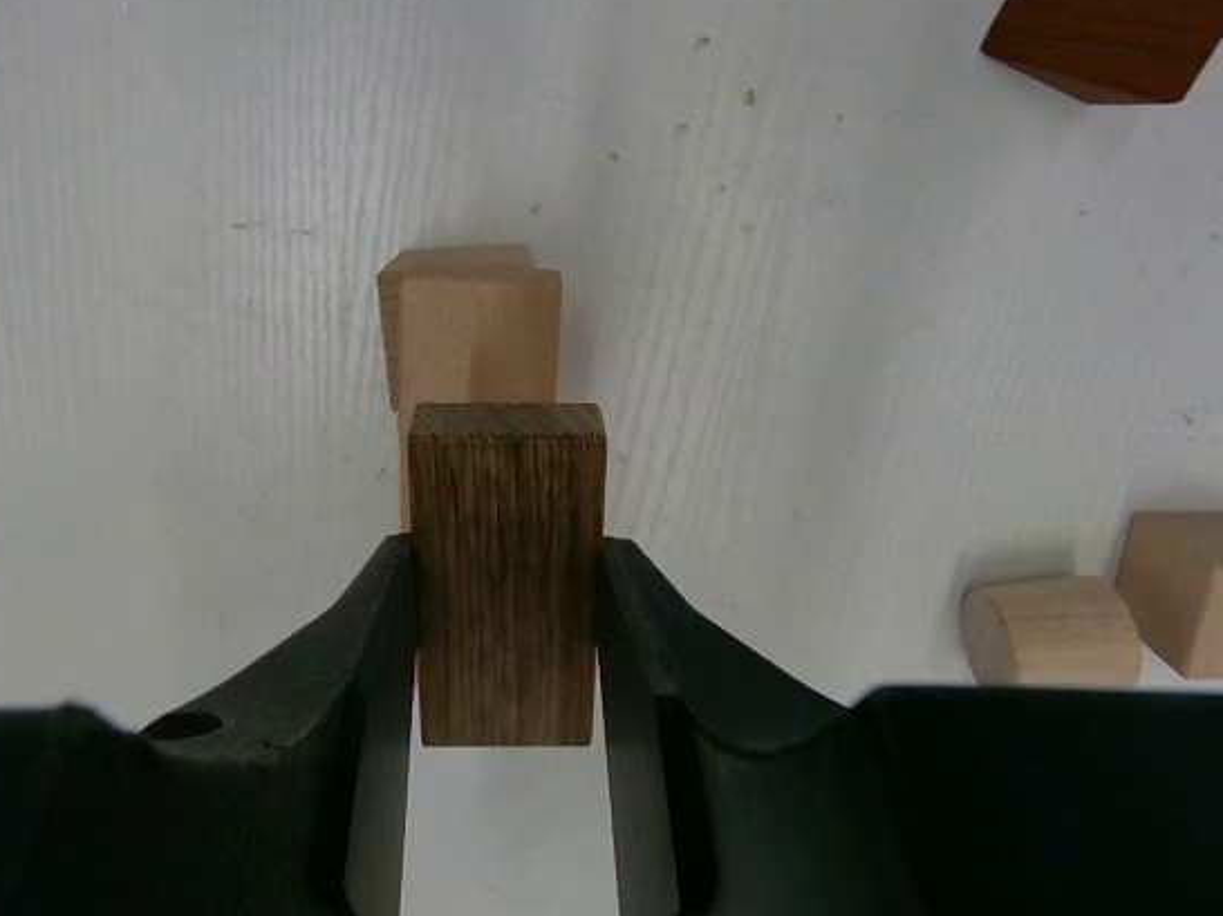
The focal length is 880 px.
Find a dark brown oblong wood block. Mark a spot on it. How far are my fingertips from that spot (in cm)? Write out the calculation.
Where the fingertips would meet: at (515, 534), depth ~ 14.9 cm
Dark brown oblong wood block: at (509, 475), depth ~ 13.2 cm
Forward = object depth - fingertip depth = 13.2 - 14.9 = -1.7 cm
Right of the fingertips ~ -0.1 cm
Down from the fingertips ~ -1.1 cm
Straight-line distance = sqrt(forward**2 + right**2 + down**2) = sqrt((-1.7)**2 + (-0.1)**2 + (-1.1)**2) = 2.0 cm
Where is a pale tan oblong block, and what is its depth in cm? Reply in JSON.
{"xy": [1047, 632], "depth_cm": 20.4}
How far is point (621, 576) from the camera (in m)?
0.119
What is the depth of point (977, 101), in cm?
18.9
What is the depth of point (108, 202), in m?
0.201
